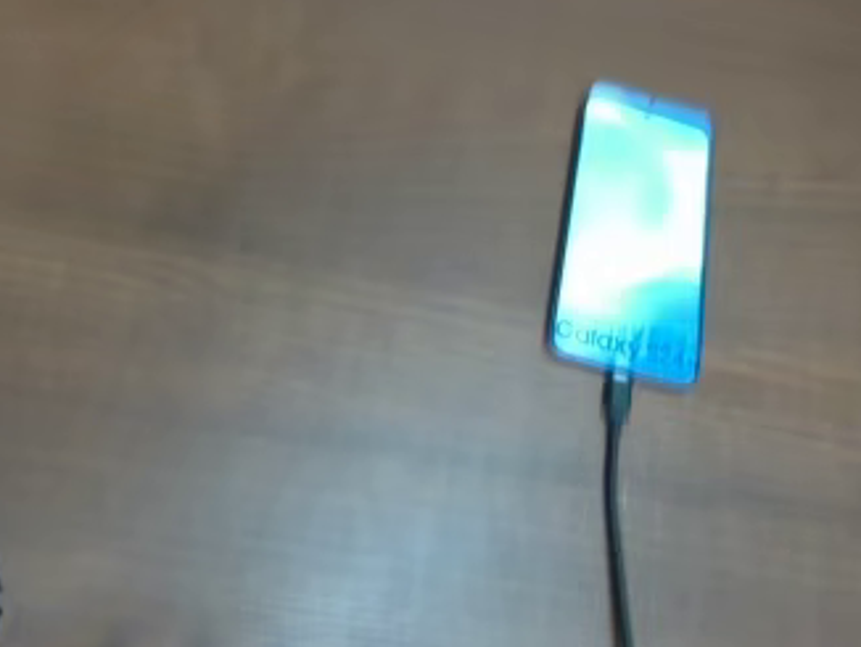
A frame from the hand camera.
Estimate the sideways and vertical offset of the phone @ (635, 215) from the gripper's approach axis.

Right 11.6 centimetres and down 11.9 centimetres.

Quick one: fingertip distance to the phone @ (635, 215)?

About 37.3 centimetres.

